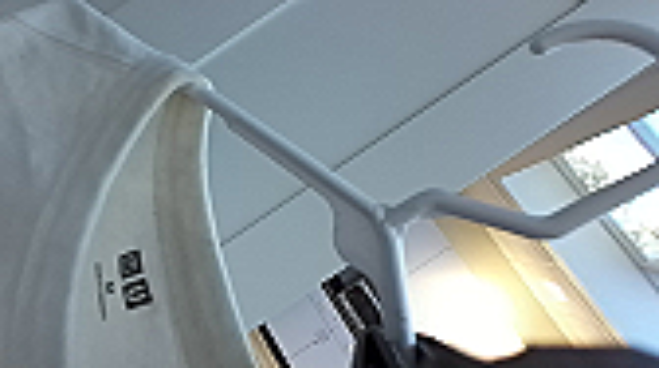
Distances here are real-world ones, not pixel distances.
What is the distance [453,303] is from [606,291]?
1169mm

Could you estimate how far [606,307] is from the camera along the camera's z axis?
2415mm

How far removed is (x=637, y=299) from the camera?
2.396m

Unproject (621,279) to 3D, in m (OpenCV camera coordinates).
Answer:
(2.069, 0.601, 2.436)

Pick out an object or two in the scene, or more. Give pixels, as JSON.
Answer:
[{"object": "garment", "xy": [84, 197]}, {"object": "hanger", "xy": [292, 162]}]

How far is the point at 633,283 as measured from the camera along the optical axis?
2.421m

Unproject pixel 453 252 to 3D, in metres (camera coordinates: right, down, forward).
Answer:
(1.233, 0.565, 3.383)

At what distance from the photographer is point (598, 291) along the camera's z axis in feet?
8.015

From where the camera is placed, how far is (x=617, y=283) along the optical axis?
7.990 feet

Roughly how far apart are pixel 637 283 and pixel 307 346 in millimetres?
2542

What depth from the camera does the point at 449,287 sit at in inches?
129.31

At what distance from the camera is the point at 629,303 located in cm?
240.0

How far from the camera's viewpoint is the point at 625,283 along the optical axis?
2.428 m
